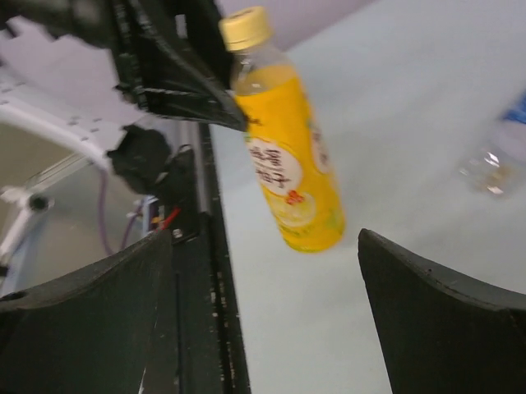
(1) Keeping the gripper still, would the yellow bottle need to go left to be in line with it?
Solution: Yes
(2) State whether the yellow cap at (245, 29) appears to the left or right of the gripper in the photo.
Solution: left
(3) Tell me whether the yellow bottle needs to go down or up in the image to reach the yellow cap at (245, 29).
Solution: up
